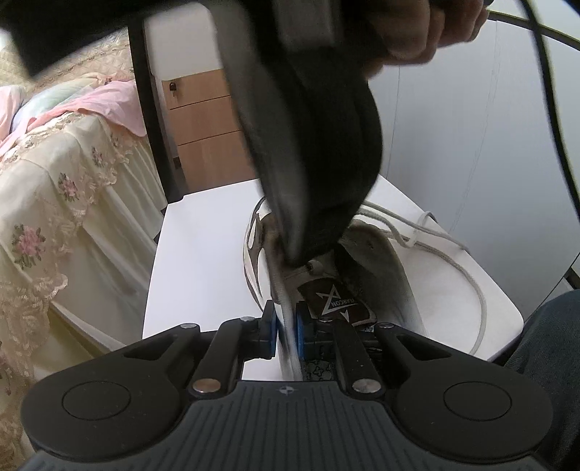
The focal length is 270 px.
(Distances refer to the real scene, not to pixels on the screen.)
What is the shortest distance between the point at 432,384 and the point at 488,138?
670 millimetres

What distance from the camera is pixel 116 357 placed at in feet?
0.210

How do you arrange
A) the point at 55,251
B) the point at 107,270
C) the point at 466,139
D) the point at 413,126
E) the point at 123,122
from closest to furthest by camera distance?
the point at 55,251, the point at 107,270, the point at 466,139, the point at 123,122, the point at 413,126

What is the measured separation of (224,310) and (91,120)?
21.38 inches

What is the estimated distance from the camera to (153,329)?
0.230m

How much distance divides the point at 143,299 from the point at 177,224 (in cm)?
20.1

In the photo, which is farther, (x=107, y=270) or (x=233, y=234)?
(x=107, y=270)

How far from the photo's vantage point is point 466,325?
0.684 feet

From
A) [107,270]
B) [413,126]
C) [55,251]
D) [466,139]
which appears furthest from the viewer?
[413,126]

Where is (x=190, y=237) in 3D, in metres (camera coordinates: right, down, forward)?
(-0.120, -0.006, 0.330)

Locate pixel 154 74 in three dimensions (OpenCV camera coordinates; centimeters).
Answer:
(-18.1, -23.3, 29.0)

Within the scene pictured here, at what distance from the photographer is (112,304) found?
375mm

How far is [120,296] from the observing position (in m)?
0.404

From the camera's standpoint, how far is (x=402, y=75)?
0.667 m

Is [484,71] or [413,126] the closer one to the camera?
[484,71]

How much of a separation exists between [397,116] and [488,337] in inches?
31.33

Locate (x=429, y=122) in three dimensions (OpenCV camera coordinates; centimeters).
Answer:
(41.8, -34.8, 65.1)

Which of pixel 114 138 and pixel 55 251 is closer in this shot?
pixel 55 251

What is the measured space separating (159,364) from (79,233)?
1.279 ft

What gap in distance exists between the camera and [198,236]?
330 mm

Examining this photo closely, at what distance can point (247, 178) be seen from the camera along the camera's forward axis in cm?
109.0

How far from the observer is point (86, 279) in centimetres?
32.5

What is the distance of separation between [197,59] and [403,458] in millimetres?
416
